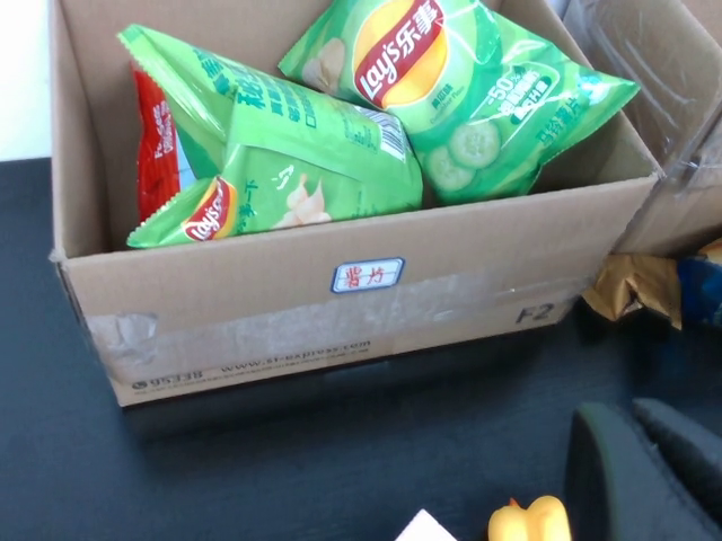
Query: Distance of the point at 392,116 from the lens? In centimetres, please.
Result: Maybe 40.2 cm.
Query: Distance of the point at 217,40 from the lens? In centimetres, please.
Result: Maybe 46.6 cm.
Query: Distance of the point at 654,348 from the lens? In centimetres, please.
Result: Maybe 50.5 cm.
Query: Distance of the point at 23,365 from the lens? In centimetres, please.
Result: Maybe 44.0 cm.
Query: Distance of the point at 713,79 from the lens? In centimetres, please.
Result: Maybe 40.4 cm.
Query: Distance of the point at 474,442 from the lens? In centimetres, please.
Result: Maybe 44.3 cm.
